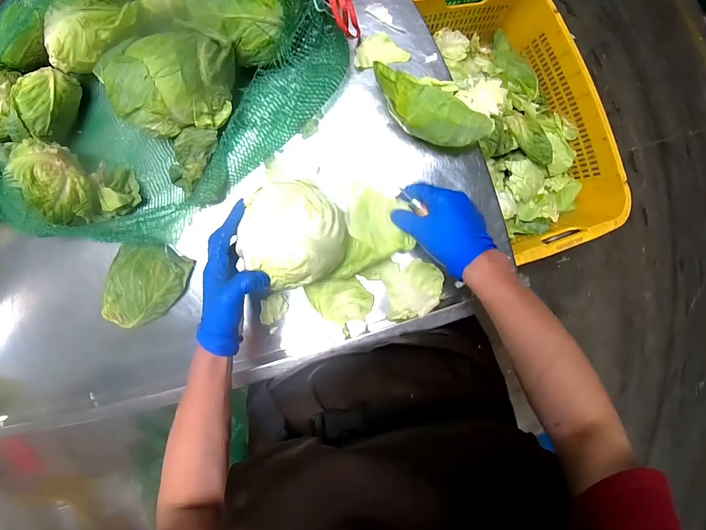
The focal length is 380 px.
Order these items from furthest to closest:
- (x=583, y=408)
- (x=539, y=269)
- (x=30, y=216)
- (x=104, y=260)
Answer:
1. (x=539, y=269)
2. (x=104, y=260)
3. (x=30, y=216)
4. (x=583, y=408)

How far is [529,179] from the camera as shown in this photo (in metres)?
0.79

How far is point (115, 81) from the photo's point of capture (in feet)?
1.15

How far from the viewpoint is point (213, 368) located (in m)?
0.37

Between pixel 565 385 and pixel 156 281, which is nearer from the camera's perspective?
pixel 565 385

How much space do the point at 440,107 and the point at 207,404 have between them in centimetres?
40.6

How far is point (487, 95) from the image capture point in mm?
442

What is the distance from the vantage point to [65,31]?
0.34m

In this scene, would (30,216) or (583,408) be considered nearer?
(583,408)

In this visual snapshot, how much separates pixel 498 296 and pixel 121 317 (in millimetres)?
482

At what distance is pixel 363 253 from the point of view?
45.6cm

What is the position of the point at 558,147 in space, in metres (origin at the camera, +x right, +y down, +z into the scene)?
(0.510, -0.295, 0.802)

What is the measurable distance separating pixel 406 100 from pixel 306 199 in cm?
16.0

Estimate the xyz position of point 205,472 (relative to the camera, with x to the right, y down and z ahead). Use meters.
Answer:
(-0.151, 0.216, 0.328)

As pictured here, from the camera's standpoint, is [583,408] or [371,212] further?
[371,212]

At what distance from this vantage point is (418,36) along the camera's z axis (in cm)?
46.8

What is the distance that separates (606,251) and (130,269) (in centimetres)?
153.2

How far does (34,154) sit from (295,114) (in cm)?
36.3

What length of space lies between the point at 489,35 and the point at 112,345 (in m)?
1.14

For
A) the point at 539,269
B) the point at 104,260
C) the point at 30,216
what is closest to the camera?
the point at 30,216

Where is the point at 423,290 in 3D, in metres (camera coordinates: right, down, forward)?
(0.092, 0.032, 0.485)

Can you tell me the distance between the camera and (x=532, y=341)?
32.6cm

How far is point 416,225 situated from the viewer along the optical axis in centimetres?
41.2
